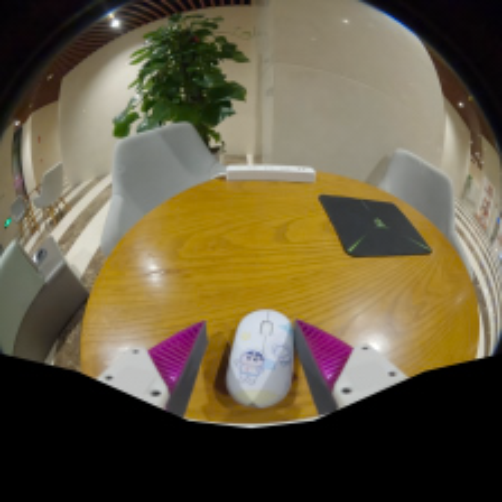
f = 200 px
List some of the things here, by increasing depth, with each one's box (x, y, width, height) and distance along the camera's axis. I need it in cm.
black mouse pad: [318, 195, 115, 63]; 34.2 cm
white power strip: [226, 166, 90, 16]; 47.8 cm
gray chair: [101, 123, 123, 132]; 84.6 cm

